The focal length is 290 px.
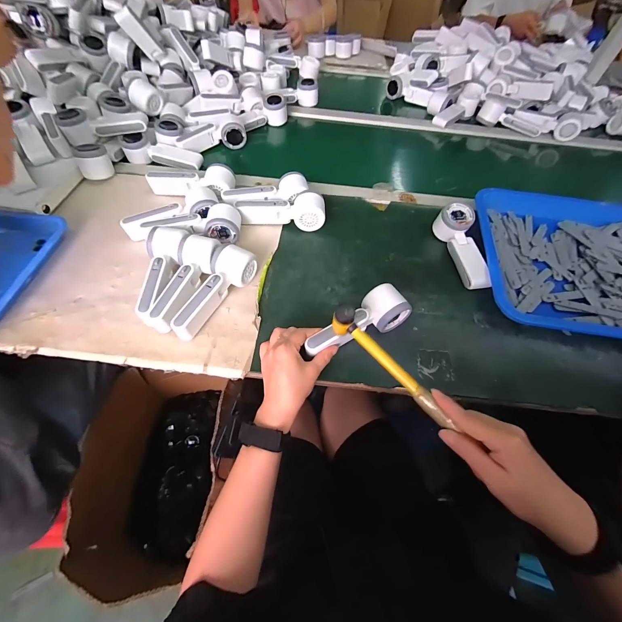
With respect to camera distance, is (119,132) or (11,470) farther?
(119,132)

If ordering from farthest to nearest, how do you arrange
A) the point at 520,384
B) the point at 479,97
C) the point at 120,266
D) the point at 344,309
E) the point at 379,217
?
1. the point at 479,97
2. the point at 379,217
3. the point at 120,266
4. the point at 520,384
5. the point at 344,309

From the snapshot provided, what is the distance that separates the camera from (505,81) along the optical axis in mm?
842

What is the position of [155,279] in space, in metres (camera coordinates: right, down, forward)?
(-0.234, -0.046, 0.437)

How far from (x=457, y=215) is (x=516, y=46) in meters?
0.820

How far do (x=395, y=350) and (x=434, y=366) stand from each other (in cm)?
6.0

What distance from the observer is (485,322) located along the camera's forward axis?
1.532ft

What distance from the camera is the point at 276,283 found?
49.5 cm

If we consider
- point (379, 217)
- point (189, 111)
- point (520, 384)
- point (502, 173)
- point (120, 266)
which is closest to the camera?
point (520, 384)

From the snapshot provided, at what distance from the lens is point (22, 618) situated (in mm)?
740

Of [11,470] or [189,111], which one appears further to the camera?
[189,111]

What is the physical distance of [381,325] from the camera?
1.397 ft

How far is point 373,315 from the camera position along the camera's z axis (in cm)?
42.5

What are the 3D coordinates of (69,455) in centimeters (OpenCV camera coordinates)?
(-43.6, 26.2, 52.7)

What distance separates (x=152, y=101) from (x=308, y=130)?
413mm

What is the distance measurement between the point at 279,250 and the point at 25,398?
1.567 ft

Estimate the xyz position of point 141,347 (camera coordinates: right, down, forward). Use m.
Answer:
(-0.246, 0.053, 0.422)

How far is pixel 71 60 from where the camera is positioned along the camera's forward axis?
668mm

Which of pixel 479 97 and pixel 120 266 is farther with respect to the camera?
pixel 479 97

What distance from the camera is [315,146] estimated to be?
0.902 m

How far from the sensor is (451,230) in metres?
0.539

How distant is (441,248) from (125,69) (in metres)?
0.857

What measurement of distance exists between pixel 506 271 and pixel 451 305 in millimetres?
118
